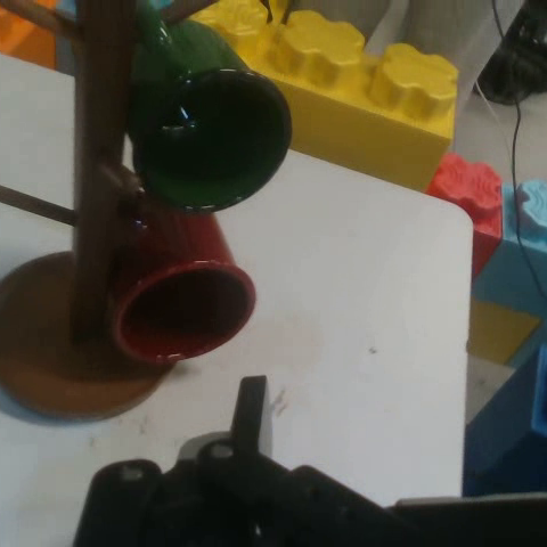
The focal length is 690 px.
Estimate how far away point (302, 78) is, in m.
1.00
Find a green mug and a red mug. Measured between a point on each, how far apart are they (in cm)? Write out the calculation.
Green mug: pixel (207, 119), depth: about 43.0 cm
Red mug: pixel (182, 296), depth: about 53.1 cm
Offset across the image: about 11.9 cm
Depth offset = 53.1 - 43.0 = 10.1 cm
Total distance = sqrt(offset across the image^2 + depth offset^2) = sqrt(11.9^2 + 10.1^2) = 15.6 cm
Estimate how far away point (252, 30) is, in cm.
100.7
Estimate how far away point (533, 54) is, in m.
1.95
